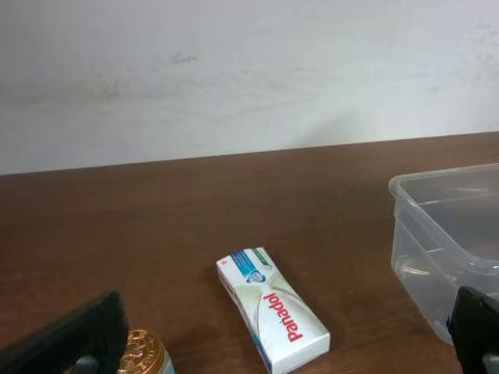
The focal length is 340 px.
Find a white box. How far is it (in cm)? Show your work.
Position in the image: (287, 330)
Edges: (245, 320), (296, 294)
Size in pixels = sqrt((296 - 245)^2 + (320 - 294)^2) = 57 px
True size: about 4.8 cm
Distance from the camera = focal length * true size / size in pixels = 340 * 4.8 / 57 = 28.6 cm
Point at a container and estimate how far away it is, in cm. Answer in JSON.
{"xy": [479, 212], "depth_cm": 36.1}
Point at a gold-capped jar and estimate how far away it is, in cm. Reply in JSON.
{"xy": [147, 359], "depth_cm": 21.4}
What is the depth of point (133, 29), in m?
0.509
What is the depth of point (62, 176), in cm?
56.3
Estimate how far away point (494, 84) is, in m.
0.665
